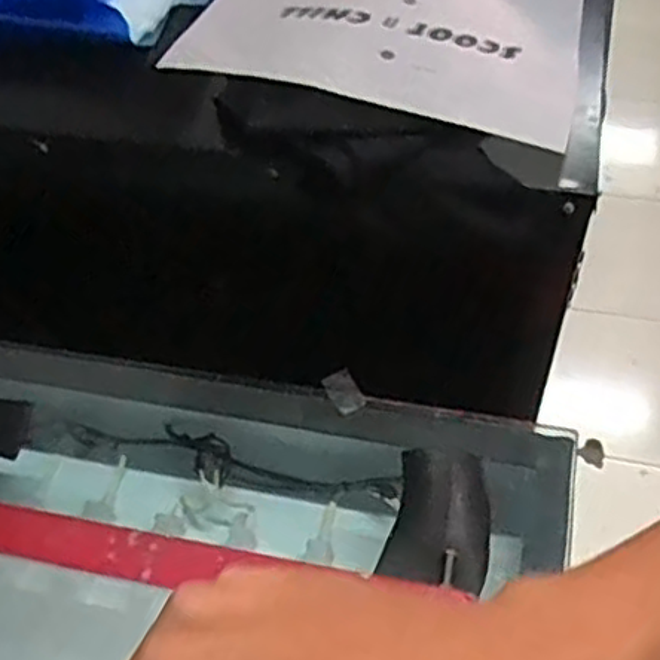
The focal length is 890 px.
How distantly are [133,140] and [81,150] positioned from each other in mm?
50

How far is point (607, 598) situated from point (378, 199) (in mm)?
369

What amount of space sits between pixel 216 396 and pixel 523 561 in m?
0.306

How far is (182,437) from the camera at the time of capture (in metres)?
0.854

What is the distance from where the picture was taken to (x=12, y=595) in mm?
802

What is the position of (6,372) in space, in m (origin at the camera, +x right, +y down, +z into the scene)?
(-0.295, 0.038, 0.813)

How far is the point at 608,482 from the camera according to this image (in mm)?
1428

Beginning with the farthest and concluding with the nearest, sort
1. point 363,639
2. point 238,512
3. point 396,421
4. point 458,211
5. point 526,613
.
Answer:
point 238,512
point 396,421
point 458,211
point 526,613
point 363,639

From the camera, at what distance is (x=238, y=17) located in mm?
693

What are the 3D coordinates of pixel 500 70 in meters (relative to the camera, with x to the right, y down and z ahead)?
(0.128, -0.195, 0.659)

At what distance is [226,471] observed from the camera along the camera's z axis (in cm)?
83.7

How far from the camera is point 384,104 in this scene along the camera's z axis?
63.0 centimetres

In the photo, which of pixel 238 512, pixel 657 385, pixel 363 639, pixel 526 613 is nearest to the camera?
pixel 363 639

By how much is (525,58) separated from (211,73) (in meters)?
0.241

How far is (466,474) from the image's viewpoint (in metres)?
0.665

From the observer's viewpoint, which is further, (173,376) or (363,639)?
(173,376)

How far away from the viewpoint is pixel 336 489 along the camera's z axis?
0.828 m

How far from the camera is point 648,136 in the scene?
1706 millimetres

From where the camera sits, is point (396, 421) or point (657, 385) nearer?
point (396, 421)

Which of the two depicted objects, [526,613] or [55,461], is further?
[55,461]

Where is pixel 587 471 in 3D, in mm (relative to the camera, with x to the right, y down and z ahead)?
(415, 228, 1432)

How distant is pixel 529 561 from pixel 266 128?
440mm

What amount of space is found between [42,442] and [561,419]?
1010 millimetres
